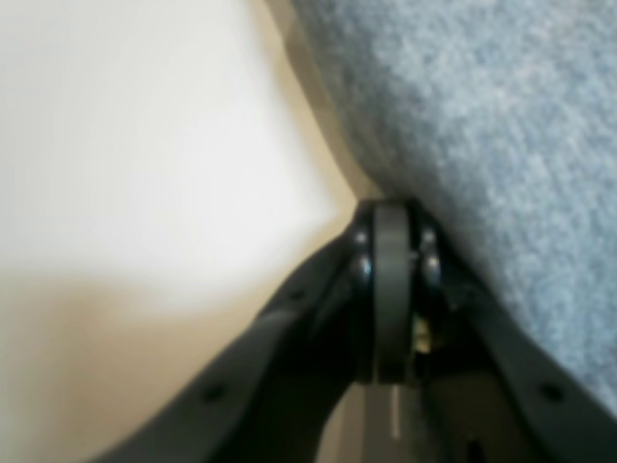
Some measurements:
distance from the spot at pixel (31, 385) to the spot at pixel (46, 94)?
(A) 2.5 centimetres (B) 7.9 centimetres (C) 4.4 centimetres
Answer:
B
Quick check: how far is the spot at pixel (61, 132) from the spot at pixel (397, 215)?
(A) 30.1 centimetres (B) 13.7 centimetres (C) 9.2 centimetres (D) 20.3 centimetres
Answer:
C
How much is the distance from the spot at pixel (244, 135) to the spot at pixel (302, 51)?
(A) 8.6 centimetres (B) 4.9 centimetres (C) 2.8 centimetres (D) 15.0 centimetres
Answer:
C
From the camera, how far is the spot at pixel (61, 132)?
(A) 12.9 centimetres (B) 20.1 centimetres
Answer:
A
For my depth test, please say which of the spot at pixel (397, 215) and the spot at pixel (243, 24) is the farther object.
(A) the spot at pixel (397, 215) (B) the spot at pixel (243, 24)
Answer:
B
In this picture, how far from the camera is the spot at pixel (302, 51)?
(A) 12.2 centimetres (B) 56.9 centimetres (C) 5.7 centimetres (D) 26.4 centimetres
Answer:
A
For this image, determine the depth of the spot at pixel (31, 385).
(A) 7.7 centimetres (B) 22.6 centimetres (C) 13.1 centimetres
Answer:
C
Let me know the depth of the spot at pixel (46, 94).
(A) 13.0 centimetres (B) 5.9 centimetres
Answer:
A
